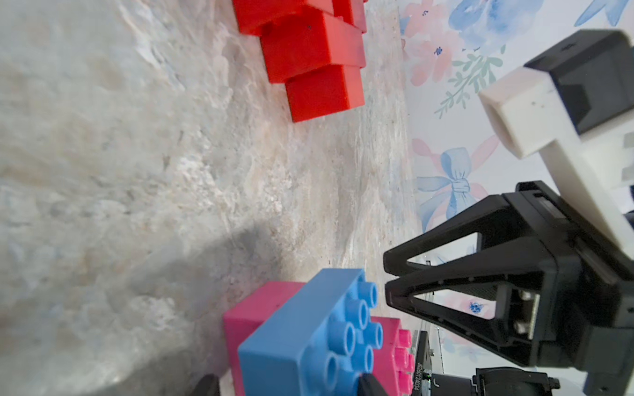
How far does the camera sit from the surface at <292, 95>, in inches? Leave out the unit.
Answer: 6.4
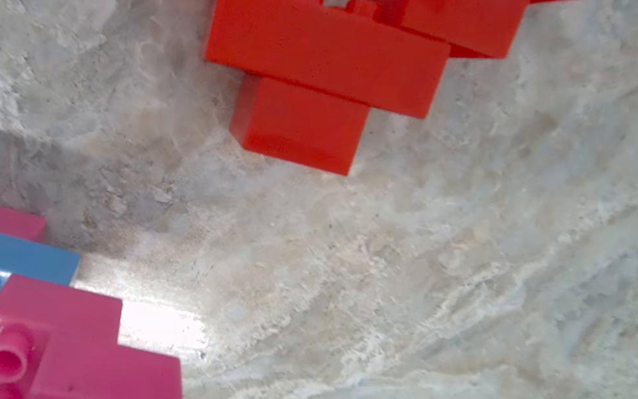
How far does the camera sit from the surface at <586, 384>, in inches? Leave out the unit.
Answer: 9.1
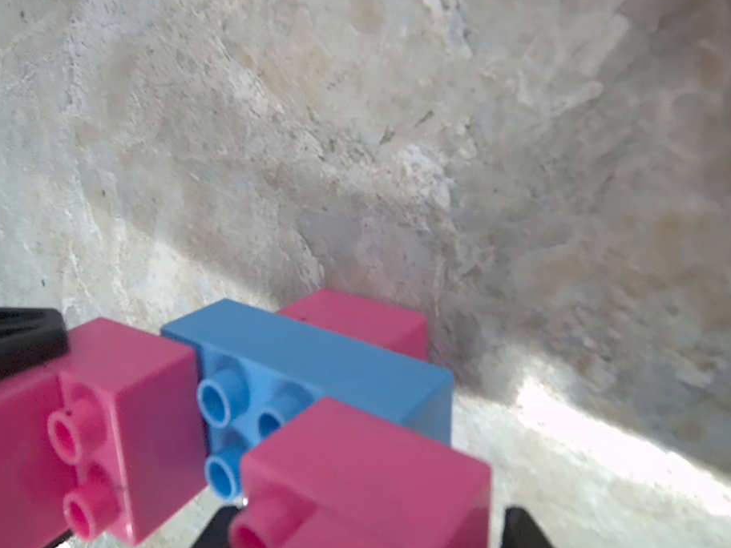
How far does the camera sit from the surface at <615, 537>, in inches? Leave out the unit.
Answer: 4.7
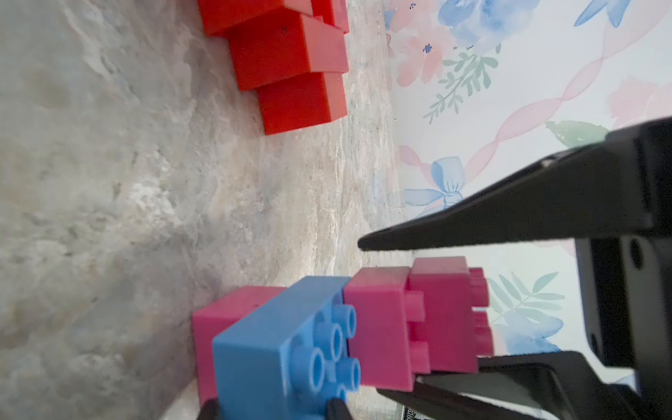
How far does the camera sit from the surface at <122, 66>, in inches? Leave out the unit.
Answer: 3.5
